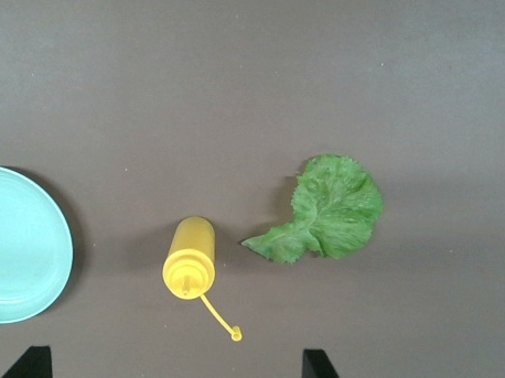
Q1. On which side, left or right, of the fingers is the ruffled green lettuce leaf at <321, 211>?
A: right B: left
A1. A

Q2. In the gripper's own frame, where vertically is the ruffled green lettuce leaf at <321, 211> compared with the gripper's line of pointing?
A2. Up by 0.012 m.

Q3. What forward distance along the gripper's pointing direction separates the fingertips from the ruffled green lettuce leaf at <321, 211>?
A: 0.339 m B: 0.175 m C: 0.090 m
A3. A

